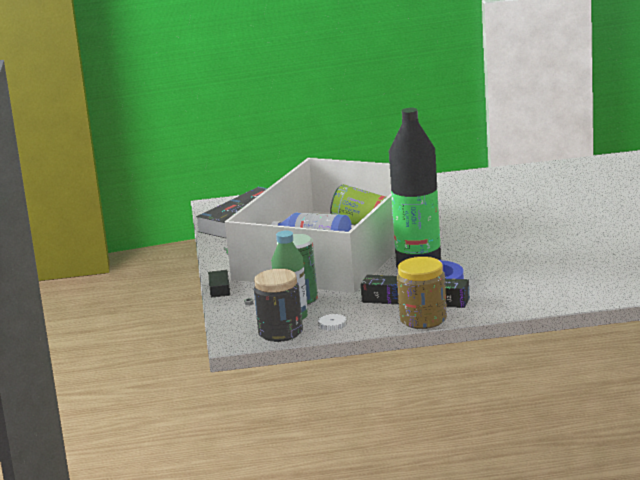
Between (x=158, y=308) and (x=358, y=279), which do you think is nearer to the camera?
(x=358, y=279)

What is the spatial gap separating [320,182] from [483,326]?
2.236 feet

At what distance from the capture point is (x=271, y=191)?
3101 millimetres

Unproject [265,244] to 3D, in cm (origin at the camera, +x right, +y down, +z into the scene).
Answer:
(-10.3, 0.9, 291.9)

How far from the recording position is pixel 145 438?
4.24m

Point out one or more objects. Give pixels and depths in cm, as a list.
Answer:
- jar [421, 293]: 267.5 cm
- gear [332, 322]: 273.8 cm

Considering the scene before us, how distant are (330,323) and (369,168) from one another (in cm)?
55.7

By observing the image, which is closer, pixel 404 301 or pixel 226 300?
pixel 404 301

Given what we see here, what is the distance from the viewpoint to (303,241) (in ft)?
9.21

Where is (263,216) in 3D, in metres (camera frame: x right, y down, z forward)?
(-0.113, -0.047, 3.078)

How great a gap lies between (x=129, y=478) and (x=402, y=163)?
155.1 centimetres

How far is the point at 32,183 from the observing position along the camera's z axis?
5.23m

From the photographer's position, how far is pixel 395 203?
2911 mm

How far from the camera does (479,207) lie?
3.24 m

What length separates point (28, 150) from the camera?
17.032 ft

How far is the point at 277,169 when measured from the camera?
5621mm

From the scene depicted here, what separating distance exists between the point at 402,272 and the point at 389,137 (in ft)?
9.97
